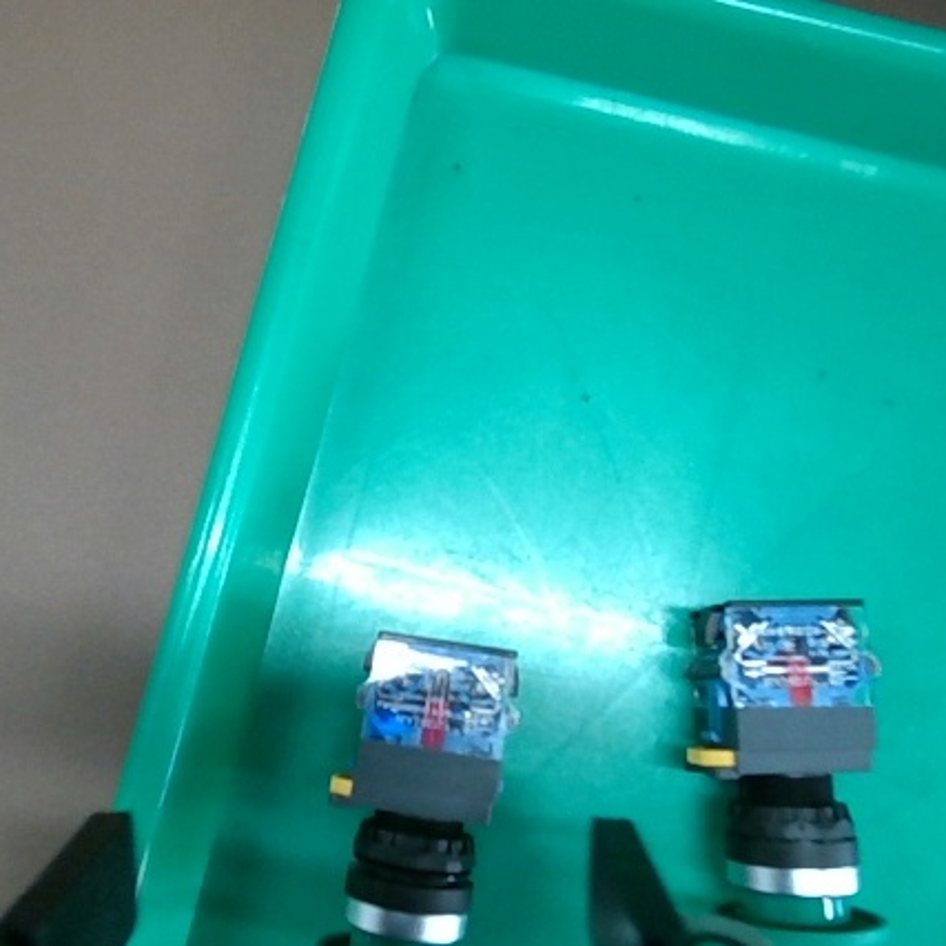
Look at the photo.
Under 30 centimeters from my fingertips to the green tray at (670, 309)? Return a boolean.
true
